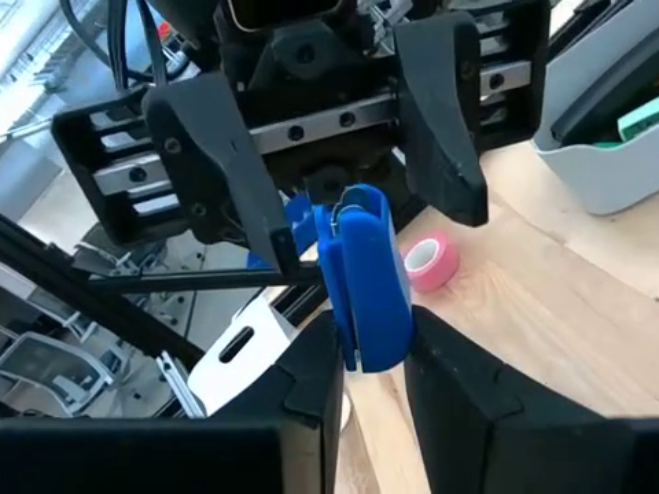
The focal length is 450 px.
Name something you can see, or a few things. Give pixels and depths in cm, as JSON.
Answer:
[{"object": "blue stapler remover", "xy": [364, 286], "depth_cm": 8.8}]

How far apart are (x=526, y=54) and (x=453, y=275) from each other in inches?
11.38

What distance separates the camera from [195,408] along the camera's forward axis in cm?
53.2

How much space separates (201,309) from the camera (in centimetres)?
365.1

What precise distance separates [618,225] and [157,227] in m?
0.337

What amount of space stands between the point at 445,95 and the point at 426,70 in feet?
0.041

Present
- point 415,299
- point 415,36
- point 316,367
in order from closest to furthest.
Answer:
point 316,367 < point 415,36 < point 415,299

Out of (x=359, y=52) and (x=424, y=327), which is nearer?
(x=424, y=327)

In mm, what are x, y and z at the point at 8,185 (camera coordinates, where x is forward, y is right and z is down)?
(4371, -3202, -610)

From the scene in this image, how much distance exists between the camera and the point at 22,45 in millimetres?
3890

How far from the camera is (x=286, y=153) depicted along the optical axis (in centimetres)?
17.7

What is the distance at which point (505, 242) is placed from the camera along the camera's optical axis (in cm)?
42.0

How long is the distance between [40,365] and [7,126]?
2.426 metres

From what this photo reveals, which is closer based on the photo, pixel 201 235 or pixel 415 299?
pixel 201 235

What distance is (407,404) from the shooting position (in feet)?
1.238

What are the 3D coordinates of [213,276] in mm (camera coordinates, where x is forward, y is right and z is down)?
(553, -145, 37)

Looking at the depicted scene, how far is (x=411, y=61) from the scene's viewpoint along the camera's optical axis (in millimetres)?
146

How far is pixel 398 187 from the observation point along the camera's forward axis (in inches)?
21.74
